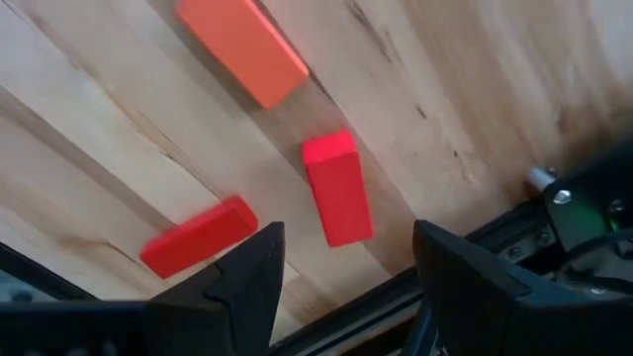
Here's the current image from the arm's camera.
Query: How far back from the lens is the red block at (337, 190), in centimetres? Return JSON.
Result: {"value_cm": 17.8}
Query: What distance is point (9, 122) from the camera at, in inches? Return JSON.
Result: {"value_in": 6.8}
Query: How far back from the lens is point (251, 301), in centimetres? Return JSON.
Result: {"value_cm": 7.0}
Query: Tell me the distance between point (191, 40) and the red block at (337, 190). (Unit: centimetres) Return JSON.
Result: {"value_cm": 10.9}
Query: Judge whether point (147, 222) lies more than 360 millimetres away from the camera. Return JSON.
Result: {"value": false}
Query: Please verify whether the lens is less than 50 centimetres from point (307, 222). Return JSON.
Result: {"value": true}
